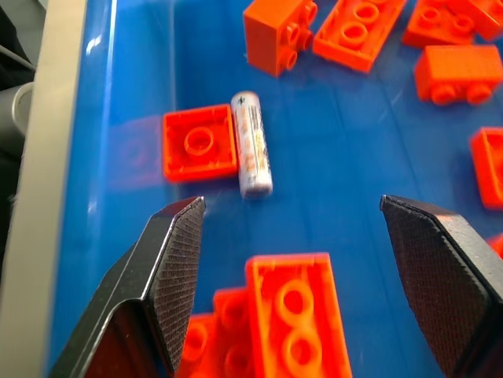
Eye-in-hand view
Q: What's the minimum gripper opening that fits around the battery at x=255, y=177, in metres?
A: 0.013m
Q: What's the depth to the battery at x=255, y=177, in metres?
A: 0.135m
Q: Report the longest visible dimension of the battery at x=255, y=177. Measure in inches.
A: 2.0in
